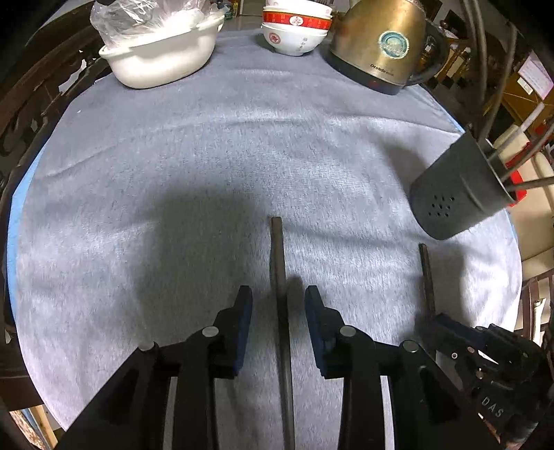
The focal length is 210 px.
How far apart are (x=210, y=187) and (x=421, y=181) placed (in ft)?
0.648

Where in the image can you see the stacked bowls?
(295,31)

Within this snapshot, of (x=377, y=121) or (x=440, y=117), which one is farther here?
(x=440, y=117)

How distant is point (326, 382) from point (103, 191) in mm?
237

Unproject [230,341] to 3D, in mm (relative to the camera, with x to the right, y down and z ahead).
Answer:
(-18, 41, 76)

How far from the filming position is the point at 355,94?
9.78 inches

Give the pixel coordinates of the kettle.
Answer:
(377, 44)

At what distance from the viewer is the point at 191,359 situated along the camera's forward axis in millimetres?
62

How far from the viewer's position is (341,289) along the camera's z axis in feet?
0.476

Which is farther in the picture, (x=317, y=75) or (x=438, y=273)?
(x=317, y=75)

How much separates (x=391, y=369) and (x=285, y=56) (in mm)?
418

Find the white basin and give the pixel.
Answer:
(163, 62)

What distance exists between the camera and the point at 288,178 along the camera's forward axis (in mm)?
170

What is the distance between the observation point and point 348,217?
0.549 feet

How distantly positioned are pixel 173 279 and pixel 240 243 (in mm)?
53

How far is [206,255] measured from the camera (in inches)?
5.44

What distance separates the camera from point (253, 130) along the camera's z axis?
18.5cm

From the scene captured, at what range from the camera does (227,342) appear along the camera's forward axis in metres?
0.076

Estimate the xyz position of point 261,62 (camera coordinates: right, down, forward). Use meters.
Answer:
(-0.023, -0.273, 0.247)
